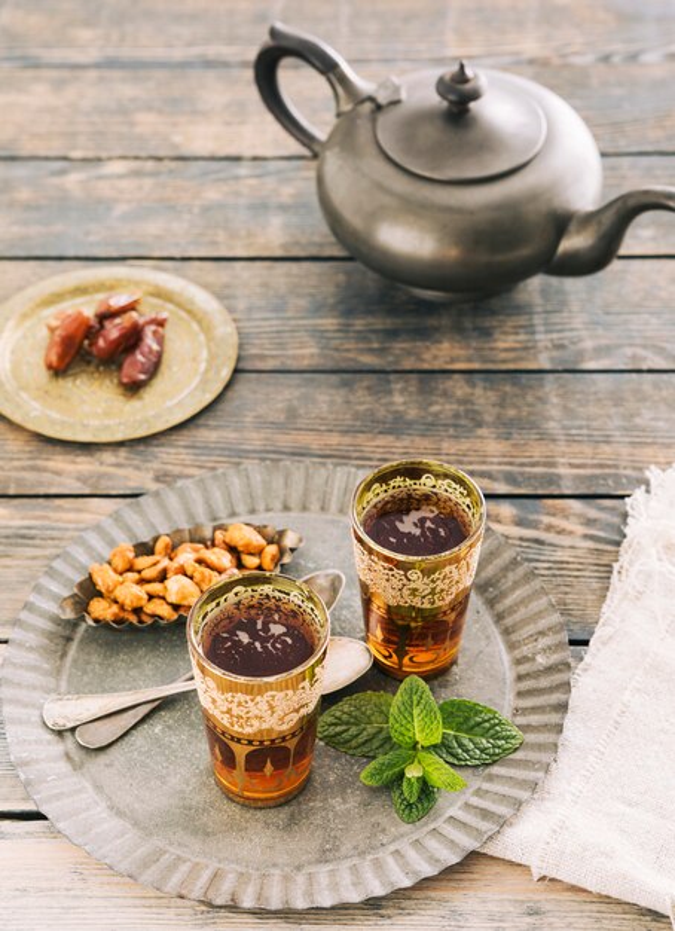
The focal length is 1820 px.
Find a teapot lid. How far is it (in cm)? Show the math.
Pixel: (461, 125)
Opposite edges: (375, 125), (544, 125)
Apparent span = 544 − 375 = 169 px
Physical span ≈ 9.1 cm
Distance from the camera = focal length × physical span / apparent span = 1820 × 9.1 / 169 = 98.0 cm
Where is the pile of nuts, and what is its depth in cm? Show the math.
Pixel: (173, 574)
Opposite edges: (88, 604), (275, 543)
Apparent span = √((275 − 88)² + (604 − 543)²) = 197 px
Physical span ≈ 9.2 cm
Distance from the camera = focal length × physical span / apparent span = 1820 × 9.2 / 197 = 85.0 cm
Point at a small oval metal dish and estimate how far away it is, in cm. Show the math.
Pixel: (147, 548)
Opposite edges: (58, 610), (293, 530)
Apparent span = √((293 − 58)² + (610 − 530)²) = 248 px
Physical span ≈ 11.8 cm
Distance from the camera = focal length × physical span / apparent span = 1820 × 11.8 / 248 = 86.6 cm
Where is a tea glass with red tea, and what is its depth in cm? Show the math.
Pixel: (259, 681)
Opposite edges: (256, 571), (262, 806)
Apparent span = √((262 − 256)² + (806 − 571)²) = 235 px
Physical span ≈ 9.8 cm
Distance from the camera = focal length × physical span / apparent span = 1820 × 9.8 / 235 = 75.9 cm
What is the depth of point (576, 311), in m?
1.053
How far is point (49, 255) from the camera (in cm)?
109.3
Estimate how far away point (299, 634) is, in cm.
76.4
